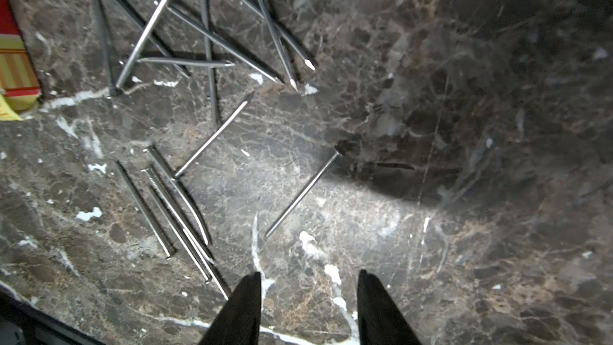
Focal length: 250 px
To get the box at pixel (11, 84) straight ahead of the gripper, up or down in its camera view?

up

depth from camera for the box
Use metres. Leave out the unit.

0.163

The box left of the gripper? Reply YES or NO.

YES

